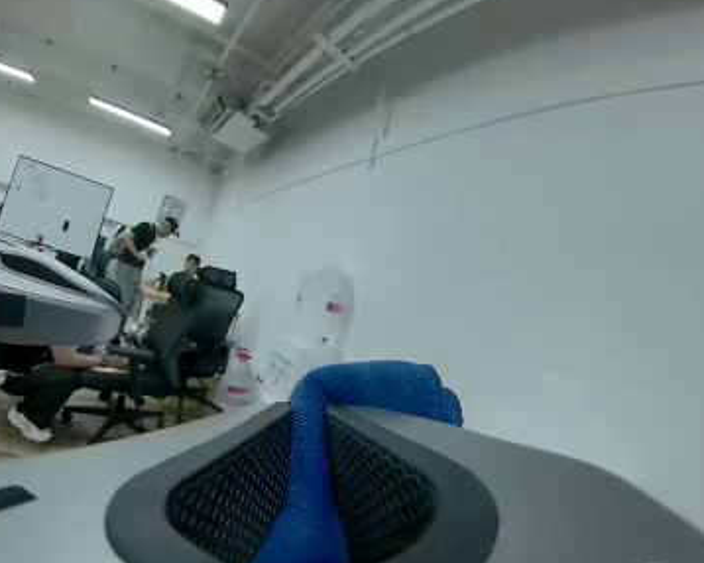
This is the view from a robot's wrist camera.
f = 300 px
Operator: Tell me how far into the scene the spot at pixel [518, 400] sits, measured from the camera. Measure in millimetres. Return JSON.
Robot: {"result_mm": 1031}
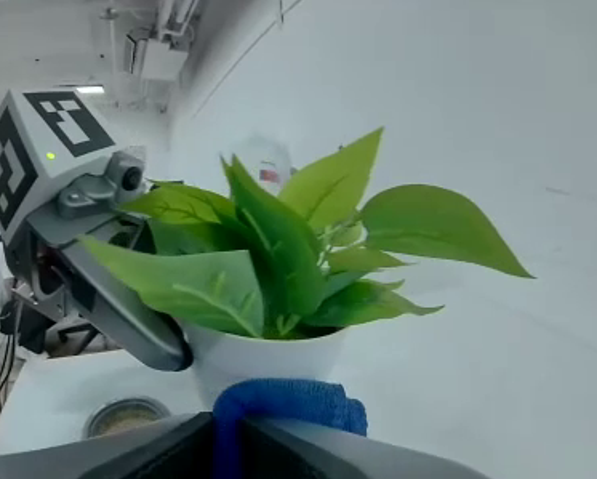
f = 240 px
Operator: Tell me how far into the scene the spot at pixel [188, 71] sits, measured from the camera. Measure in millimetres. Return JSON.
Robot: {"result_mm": 3382}
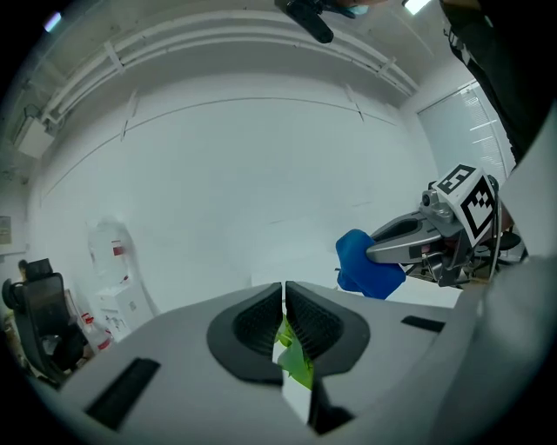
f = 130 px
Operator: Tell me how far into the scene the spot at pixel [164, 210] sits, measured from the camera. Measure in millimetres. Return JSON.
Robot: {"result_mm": 742}
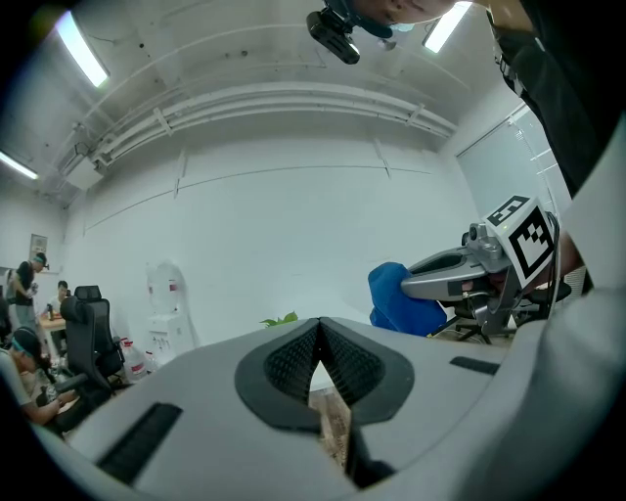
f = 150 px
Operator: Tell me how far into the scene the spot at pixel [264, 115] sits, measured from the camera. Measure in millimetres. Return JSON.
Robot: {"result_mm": 1511}
